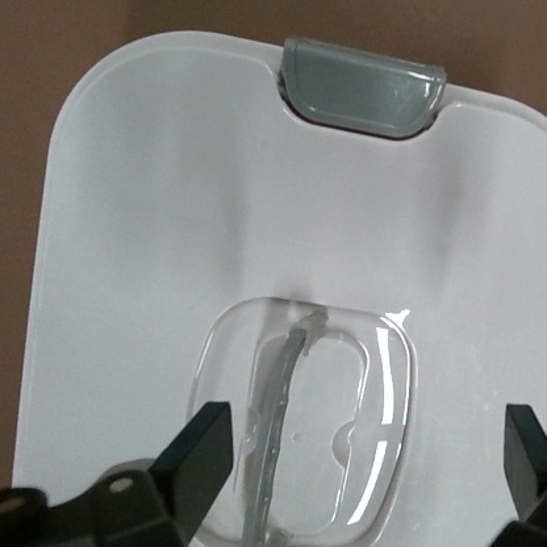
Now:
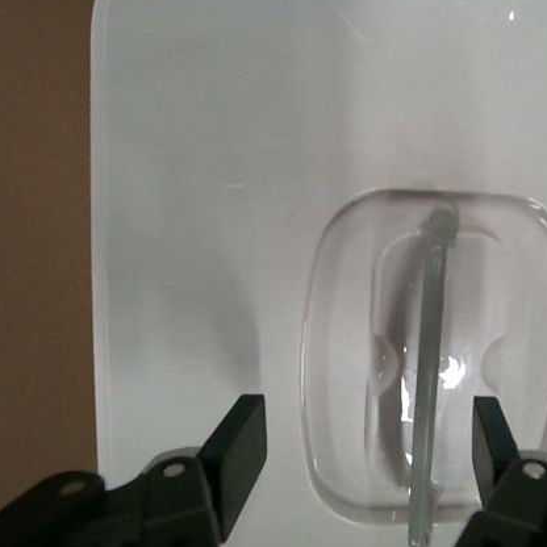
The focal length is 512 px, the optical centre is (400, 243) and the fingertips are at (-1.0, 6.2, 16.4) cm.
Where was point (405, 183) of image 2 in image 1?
[285, 294]
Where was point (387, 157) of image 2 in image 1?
[272, 273]
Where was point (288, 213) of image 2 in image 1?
[189, 306]
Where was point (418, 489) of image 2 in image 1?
[276, 532]
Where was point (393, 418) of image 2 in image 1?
[256, 474]
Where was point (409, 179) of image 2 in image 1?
[289, 291]
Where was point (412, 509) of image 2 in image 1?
out of view
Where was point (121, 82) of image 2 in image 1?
[67, 191]
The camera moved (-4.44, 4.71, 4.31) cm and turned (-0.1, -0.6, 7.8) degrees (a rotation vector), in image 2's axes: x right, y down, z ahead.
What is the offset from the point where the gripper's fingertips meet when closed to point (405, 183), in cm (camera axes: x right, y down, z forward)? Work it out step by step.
In image 1: (285, 294)
Lens distortion: small
Without the rotation = (285, 294) rotated by (0.1, 0.6, -7.8) degrees = (299, 308)
Disparity in y = 308 - 183 = 125 px
Pixels from centre = 308 - 243 = 65 px
Depth = (focal length · move down - pixels from centre · move ahead) / disparity = (512 · 4.71 - 65 · 4.31) / 125 = (2411.52 - 280.15) / 125 = 2131.37 / 125 = 17.1 cm
Right of the camera = (x - centre x) · depth / focal length = (405 - 400) · 17.1 / 512 = 0.2 cm
Down from the camera = (y - centre y) · depth / focal length = (183 - 243) · 17.1 / 512 = -2.0 cm
From the fingertips = (right, down, depth) - fingertips = (0.2, -2.0, 17.1) - (-1.0, 6.2, 16.4) = (1.2, -8.2, 0.7) cm
Between the fingers? no
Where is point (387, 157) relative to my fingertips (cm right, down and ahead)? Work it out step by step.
In image 1: (272, 273)
Lens distortion: small
Without the rotation = (272, 273) rotated by (0.1, 0.6, -7.8) degrees = (283, 289)
Disparity in y = 289 - 157 = 132 px
Pixels from centre = 289 - 243 = 46 px
Depth = (focal length · move down - pixels from centre · move ahead) / disparity = (512 · 4.71 - 46 · 4.31) / 132 = (2411.52 - 198.26) / 132 = 2213.26 / 132 = 16.8 cm
Right of the camera = (x - centre x) · depth / focal length = (387 - 400) · 16.8 / 512 = -0.4 cm
Down from the camera = (y - centre y) · depth / focal length = (157 - 243) · 16.8 / 512 = -2.8 cm
From the fingertips = (right, down, depth) - fingertips = (-0.4, -2.8, 16.8) - (-1.0, 6.2, 16.4) = (0.6, -9.0, 0.4) cm
Between the fingers? no
